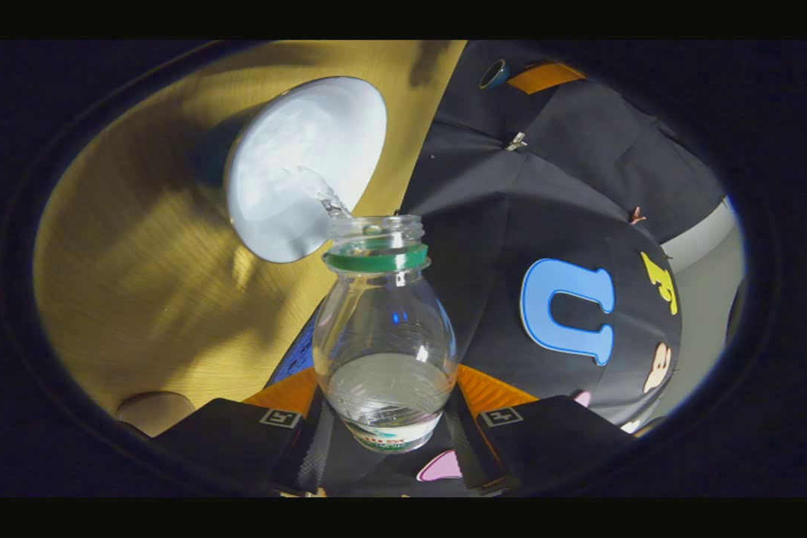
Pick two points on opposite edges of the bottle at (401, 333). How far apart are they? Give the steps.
Actual span ≈ 6.1 cm
Edge pixels: (313, 338), (453, 331)
Span in pixels = √((453 − 313)² + (338 − 331)²) = 140 px
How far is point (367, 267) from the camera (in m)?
0.08
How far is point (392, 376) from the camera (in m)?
0.08
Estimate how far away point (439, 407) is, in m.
0.10
